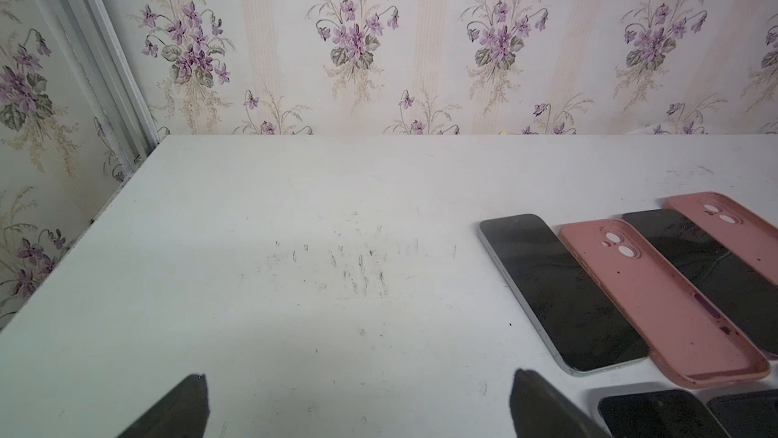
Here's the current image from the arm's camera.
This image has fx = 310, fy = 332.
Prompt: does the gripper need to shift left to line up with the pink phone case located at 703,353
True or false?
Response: false

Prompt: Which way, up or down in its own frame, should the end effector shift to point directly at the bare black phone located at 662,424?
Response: down

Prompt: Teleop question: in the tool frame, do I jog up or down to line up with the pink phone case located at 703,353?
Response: down

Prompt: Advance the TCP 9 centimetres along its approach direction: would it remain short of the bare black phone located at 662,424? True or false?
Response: false

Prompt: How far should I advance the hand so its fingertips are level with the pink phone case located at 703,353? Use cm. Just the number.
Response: 10.0

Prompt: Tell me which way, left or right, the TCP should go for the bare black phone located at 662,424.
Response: right

